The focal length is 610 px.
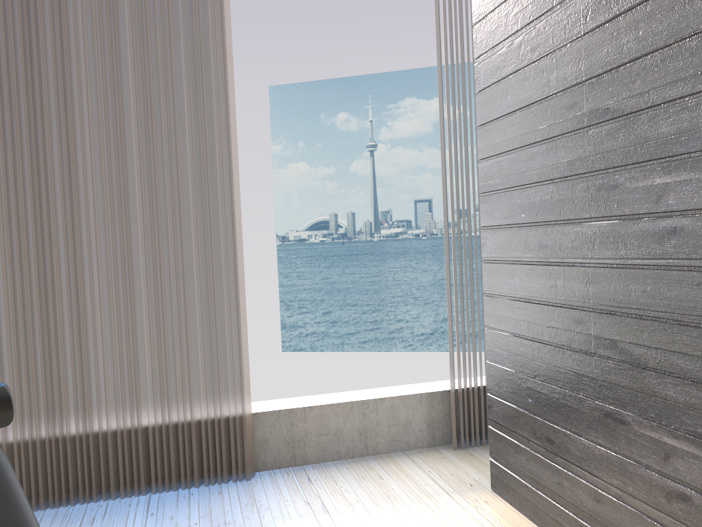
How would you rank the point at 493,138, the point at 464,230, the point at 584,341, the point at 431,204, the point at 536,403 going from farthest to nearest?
the point at 431,204 → the point at 464,230 → the point at 493,138 → the point at 536,403 → the point at 584,341

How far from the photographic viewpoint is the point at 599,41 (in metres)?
1.61

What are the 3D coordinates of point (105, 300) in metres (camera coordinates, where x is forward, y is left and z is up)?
(2.41, 0.97, -0.15)

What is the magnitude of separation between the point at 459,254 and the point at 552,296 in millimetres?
930

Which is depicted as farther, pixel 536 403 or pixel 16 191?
pixel 16 191

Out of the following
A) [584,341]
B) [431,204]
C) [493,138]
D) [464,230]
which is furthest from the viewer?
[431,204]

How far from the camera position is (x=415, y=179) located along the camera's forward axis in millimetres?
31620

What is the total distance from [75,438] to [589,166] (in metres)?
2.12

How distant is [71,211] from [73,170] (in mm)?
157

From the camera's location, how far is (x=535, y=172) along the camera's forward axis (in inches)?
76.1

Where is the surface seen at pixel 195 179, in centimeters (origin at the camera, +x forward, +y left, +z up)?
(248, 64, 34)

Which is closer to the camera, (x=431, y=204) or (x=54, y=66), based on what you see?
(x=54, y=66)

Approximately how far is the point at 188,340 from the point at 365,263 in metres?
30.0

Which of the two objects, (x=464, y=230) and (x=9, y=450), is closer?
(x=9, y=450)

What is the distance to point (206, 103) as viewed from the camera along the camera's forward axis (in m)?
2.48

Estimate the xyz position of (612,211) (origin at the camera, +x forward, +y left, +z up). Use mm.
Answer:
(1597, -687, 136)

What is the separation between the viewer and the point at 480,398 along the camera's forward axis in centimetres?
292

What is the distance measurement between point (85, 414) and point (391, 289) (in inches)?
1180

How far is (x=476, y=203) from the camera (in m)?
30.9

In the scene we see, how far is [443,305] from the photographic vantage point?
31.5m

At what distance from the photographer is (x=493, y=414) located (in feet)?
7.54

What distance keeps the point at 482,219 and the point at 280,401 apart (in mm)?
1265

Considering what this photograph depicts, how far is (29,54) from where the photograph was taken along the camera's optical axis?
2310mm
